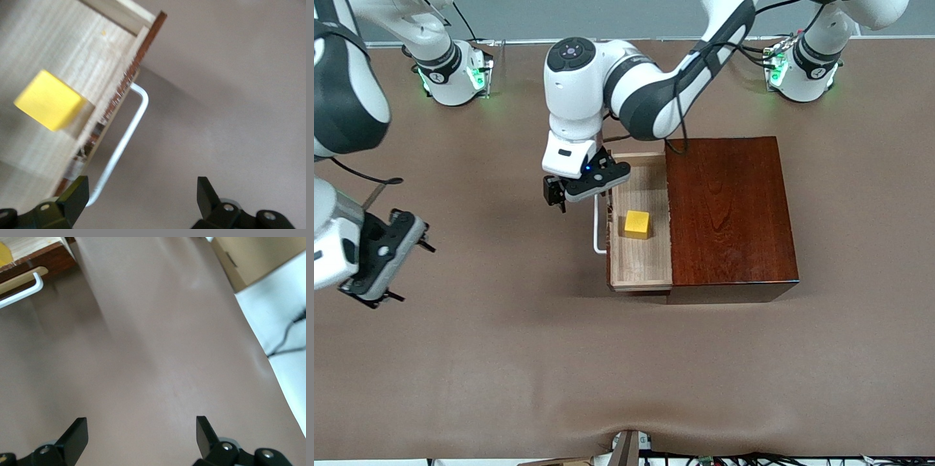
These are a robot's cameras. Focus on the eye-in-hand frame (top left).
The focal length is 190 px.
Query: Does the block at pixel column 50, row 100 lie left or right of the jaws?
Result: Left.
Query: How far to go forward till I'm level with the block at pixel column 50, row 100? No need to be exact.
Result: 4cm.
